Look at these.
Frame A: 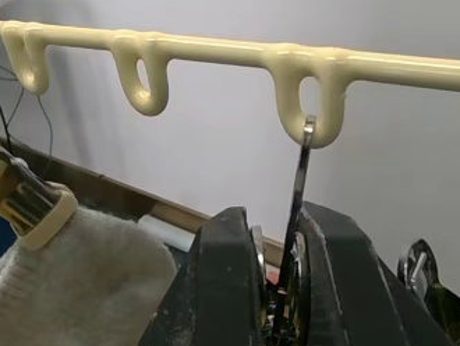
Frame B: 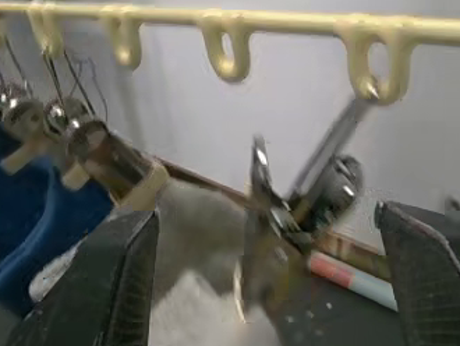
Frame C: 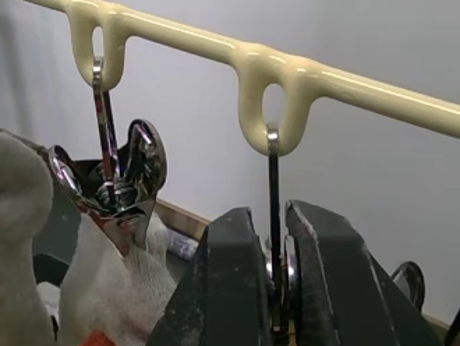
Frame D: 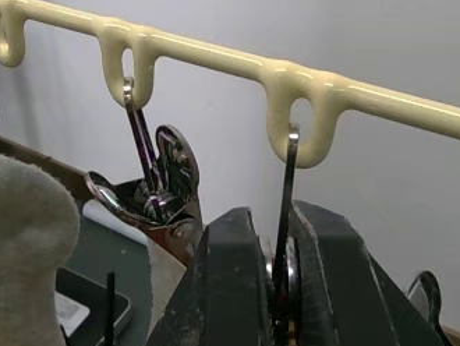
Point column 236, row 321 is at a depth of 3 inches.
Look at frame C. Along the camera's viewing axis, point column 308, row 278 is 3 inches out.
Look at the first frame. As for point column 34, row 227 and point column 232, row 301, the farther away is point column 34, row 227.
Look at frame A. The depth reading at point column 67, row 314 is 6 inches.
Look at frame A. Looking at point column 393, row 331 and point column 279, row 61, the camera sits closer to point column 393, row 331.
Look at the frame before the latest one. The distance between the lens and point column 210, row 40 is 5 inches.
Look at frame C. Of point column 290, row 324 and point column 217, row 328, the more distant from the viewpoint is point column 290, row 324.
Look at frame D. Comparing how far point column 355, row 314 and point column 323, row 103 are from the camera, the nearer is point column 355, row 314.
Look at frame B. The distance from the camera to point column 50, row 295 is 3 inches.
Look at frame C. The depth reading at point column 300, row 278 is 3 inches.
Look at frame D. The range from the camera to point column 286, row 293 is 3 inches.
